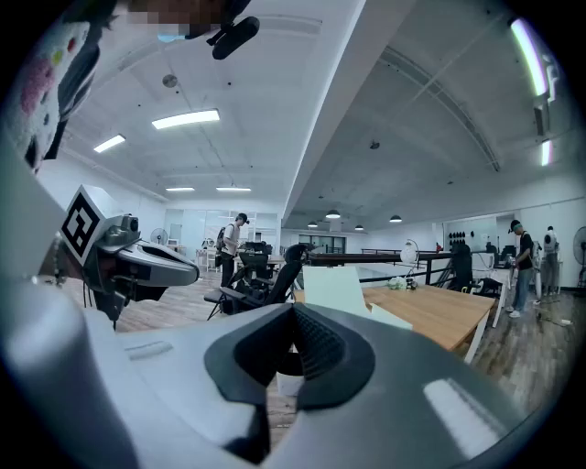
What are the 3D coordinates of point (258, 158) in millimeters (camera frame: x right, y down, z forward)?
(-1018, -2244, 3803)

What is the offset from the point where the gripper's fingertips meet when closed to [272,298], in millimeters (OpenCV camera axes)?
(-151, 456, 915)

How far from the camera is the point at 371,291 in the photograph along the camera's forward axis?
2.943 feet

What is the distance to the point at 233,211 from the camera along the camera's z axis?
524.5 centimetres

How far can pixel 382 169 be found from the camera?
11.844 feet

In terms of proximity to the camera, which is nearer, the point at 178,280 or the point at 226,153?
the point at 178,280

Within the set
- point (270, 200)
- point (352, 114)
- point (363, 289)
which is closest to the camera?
point (363, 289)

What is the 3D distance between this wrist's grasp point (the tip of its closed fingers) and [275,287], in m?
0.976

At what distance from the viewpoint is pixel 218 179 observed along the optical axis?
484.4cm

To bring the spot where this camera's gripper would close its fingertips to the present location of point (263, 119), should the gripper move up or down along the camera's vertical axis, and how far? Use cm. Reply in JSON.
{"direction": "up", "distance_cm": 243.3}

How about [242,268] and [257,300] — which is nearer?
[257,300]

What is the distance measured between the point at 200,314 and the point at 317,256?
1.870 metres

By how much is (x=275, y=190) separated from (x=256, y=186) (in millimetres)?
767

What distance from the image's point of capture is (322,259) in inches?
43.23

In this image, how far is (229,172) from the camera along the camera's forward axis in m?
4.438

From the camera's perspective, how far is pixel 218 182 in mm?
5029

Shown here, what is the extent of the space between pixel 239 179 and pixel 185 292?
423.6 centimetres

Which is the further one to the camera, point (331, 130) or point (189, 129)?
point (189, 129)

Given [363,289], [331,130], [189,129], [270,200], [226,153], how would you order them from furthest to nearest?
[270,200]
[226,153]
[189,129]
[331,130]
[363,289]

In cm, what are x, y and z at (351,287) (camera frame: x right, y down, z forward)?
(32.0, 29.3, 69.2)

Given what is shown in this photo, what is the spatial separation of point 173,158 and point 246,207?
315.0cm

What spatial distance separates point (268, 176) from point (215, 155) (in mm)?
1944

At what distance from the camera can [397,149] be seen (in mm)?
2696

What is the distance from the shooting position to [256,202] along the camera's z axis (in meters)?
5.397

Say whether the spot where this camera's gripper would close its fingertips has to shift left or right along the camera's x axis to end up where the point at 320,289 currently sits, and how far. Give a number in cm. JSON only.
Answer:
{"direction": "right", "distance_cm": 15.2}

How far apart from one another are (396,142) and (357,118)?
1259 millimetres

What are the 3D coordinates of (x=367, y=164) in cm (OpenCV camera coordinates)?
(220.7, -203.0, 352.2)
